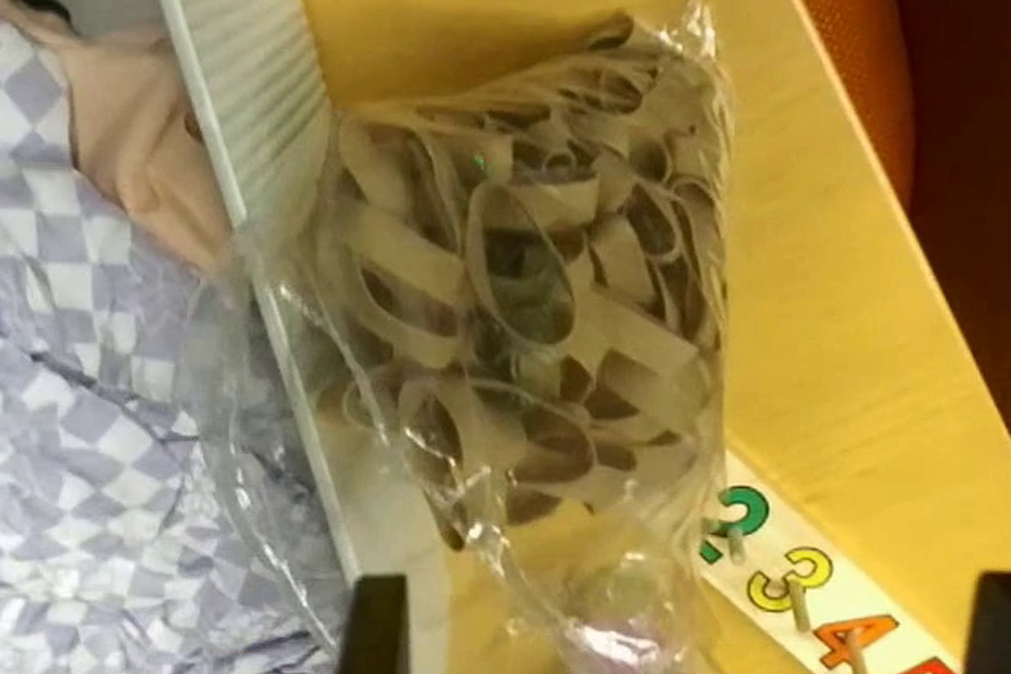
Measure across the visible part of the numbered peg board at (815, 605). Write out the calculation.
True size: about 5.4 cm
Edge pixels: (781, 643), (854, 564)
Size in the image = sqrt((854 - 781)^2 + (643 - 564)^2) = 108 px
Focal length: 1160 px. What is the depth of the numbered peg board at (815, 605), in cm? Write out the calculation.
Depth = focal length * true size / size in the image = 1160 * 5.4 / 108 = 58.0 cm
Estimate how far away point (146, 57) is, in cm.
38.0
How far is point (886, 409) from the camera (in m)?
0.51
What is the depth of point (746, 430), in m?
0.52
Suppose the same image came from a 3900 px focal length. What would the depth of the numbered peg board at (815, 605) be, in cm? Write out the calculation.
Depth = focal length * true size / size in the image = 3900 * 5.4 / 108 = 195.0 cm
